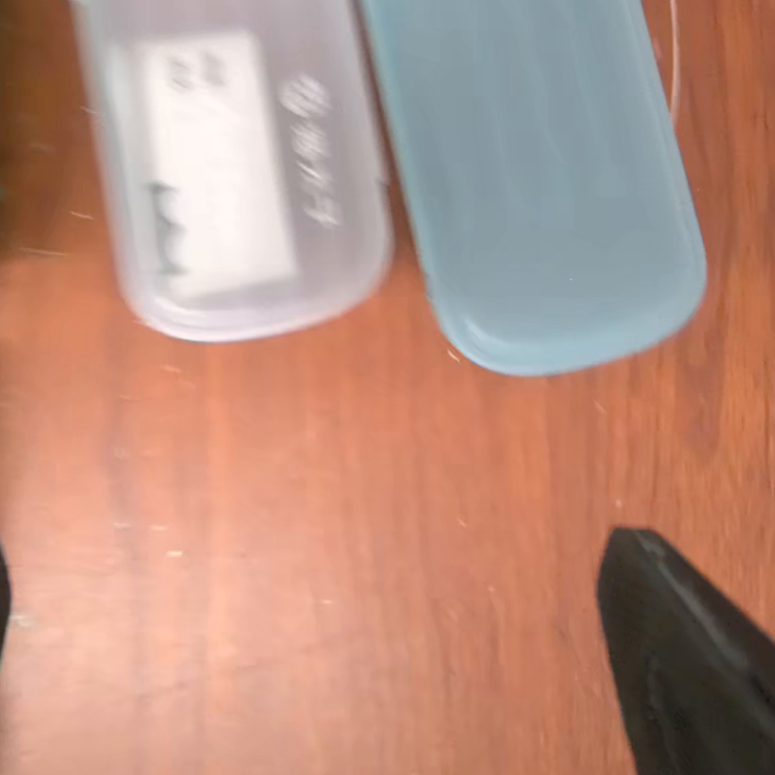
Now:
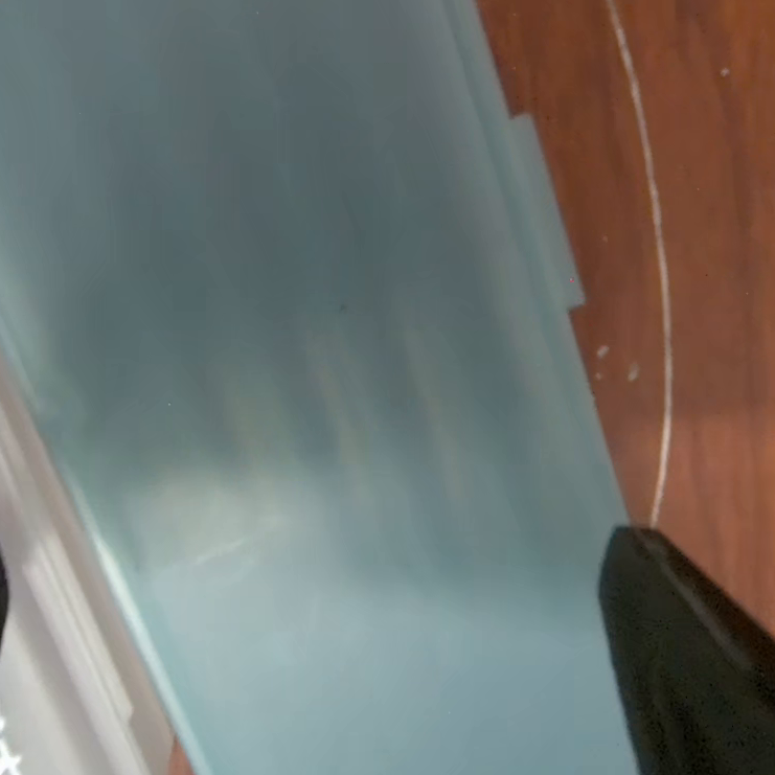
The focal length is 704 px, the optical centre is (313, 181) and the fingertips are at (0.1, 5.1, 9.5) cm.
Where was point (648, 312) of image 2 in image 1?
[666, 21]
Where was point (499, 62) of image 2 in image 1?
out of view
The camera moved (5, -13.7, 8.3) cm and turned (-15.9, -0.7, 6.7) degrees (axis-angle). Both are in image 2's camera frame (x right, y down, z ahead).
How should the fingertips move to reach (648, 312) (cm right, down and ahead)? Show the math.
In image 1: (666, 21)
Lens distortion: small
Corrected for the turn = (666, 21) rotated by (15.9, 0.7, -6.7) degrees = (684, -255)
Shift in y = -255 - 312 = -567 px
Pixels from centre = -255 - 181 = -436 px
Depth = (focal length * move down - pixels from centre * move ahead) / shift = (704 * (-13.7) - (-436) * 8.3) / (-567) = (-9644.8 - (-3618.8)) / (-567) = -6026 / (-567) = 10.6 cm
Right of the camera: about 5.1 cm
Down from the camera: about 1.8 cm
Offset = (right, down, depth) - fingertips = (5.1, 1.8, 10.6) - (0.1, 5.1, 9.5) = (5.0, -3.3, 1.1) cm
Between the fingers? no
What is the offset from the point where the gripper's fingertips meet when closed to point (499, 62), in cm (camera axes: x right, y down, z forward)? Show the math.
In image 1: out of view, so can't triangulate
Depth by eye: about 10.4 cm
Right of the camera: about 2.7 cm
Down from the camera: about -1.6 cm
Offset = (right, down, depth) - fingertips = (2.7, -1.6, 10.4) - (0.1, 5.1, 9.5) = (2.6, -6.7, 0.9) cm
Between the fingers? no
